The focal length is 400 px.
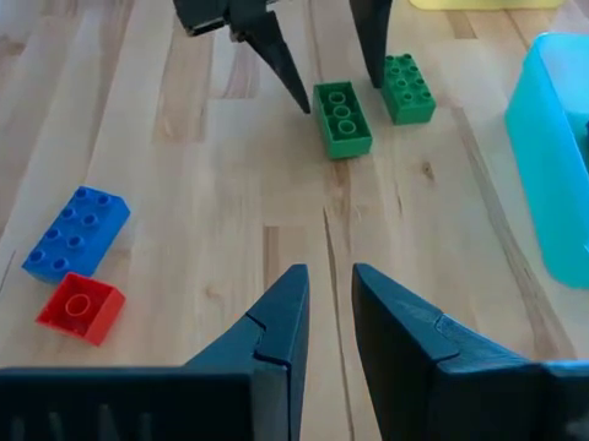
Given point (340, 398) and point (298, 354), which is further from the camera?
point (340, 398)

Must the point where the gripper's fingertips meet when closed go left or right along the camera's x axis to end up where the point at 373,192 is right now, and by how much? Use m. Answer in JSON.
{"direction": "right", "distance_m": 0.046}

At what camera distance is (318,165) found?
1.008 ft

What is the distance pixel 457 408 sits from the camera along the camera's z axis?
0.172 feet

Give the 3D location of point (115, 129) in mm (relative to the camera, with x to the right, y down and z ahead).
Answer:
(-144, -74, 324)

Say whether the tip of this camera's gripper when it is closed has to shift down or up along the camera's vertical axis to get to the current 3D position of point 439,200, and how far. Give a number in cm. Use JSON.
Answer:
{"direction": "up", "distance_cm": 3.3}

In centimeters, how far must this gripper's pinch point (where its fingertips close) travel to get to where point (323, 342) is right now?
13.9

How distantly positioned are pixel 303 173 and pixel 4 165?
0.23 meters

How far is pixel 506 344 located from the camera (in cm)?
23.7

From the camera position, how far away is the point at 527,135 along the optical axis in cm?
29.4

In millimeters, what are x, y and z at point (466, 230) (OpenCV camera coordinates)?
(121, 7, 279)

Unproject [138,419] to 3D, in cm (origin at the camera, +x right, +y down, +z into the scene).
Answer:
(-1.4, 1.8, 3.6)

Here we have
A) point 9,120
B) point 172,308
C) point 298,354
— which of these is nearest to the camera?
point 298,354

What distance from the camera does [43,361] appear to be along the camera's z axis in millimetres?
229

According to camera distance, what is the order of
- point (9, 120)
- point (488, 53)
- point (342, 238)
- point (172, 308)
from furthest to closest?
point (488, 53)
point (9, 120)
point (342, 238)
point (172, 308)

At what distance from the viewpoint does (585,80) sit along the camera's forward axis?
1.026 ft

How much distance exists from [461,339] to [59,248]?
0.811 feet

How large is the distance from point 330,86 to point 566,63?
18.2cm

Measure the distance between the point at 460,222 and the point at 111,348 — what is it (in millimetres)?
241

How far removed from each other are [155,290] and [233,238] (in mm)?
60

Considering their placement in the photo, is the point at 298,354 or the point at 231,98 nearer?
the point at 298,354

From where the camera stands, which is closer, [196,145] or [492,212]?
[492,212]

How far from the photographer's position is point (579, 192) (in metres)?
0.23

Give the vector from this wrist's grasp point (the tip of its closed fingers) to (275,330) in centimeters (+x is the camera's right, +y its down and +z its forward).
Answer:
(-1.6, 0.1, -4.0)

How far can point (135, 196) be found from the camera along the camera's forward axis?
29.0 cm

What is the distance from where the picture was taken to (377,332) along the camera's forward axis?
84 mm

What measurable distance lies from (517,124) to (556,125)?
6.2 centimetres
